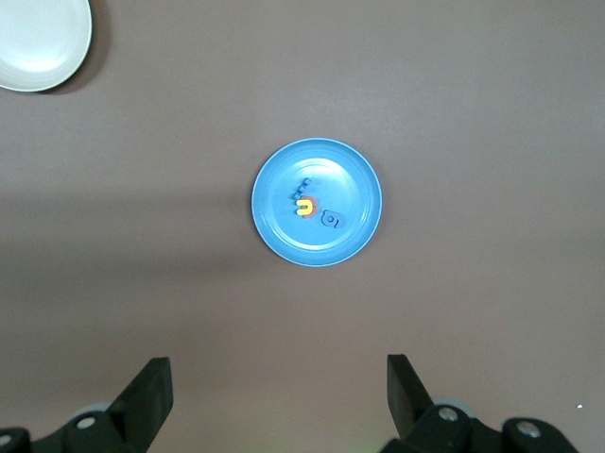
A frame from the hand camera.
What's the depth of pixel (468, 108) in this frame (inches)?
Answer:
21.9 inches.
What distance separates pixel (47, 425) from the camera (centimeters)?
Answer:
Its depth is about 64.3 centimeters.
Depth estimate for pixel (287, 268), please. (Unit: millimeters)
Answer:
598 millimeters or so.
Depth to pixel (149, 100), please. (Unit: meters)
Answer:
That's 0.537 meters.
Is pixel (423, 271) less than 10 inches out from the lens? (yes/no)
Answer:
no
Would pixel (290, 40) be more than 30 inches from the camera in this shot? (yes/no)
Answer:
no
